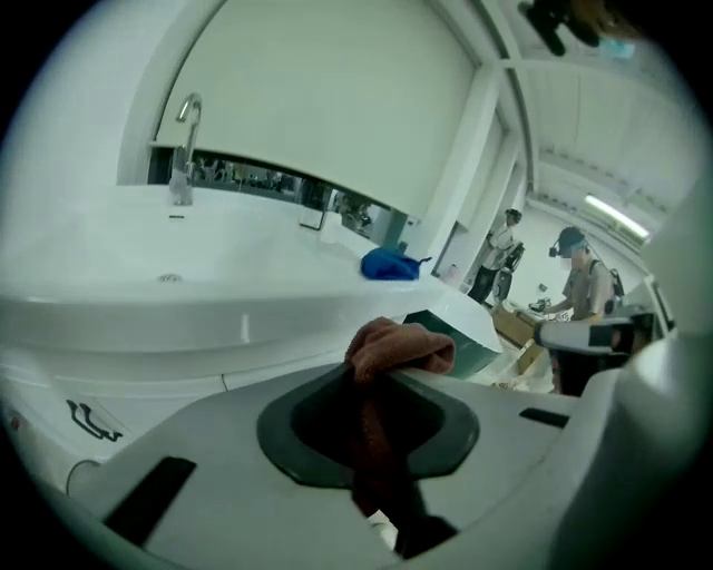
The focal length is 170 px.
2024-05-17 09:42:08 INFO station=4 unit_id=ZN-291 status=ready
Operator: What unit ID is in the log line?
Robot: ZN-291
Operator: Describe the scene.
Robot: A fisheye view shows a white sink and counter with a tap, and a reddish-brown cloth held by the gripper in front. A blue bundle lies on the counter. In the background on the right, two people wearing headgear stand in a bright white room near some cardboard boxes.
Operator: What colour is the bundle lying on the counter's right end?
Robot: Blue
Operator: Give the depth of the reddish-brown cloth at [396, 347] relative to the camera. Use cm. Roughly is fine.
Robot: 10 centimeters
Operator: How far from the camera would you say the spot at pixel [422, 242] is? Use cm. Roughly is fine.
Robot: 125 centimeters
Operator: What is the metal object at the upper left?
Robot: A faucet
Operator: The reddish-brown cloth at [396, 347] and the spot at pixel [397, 138]: distance? Use cm. Roughly is fine.
Robot: 109 centimeters
Operator: The spot at pixel [423, 297] is how far from the camera? Use cm. Roughly is fine.
Robot: 25 centimeters
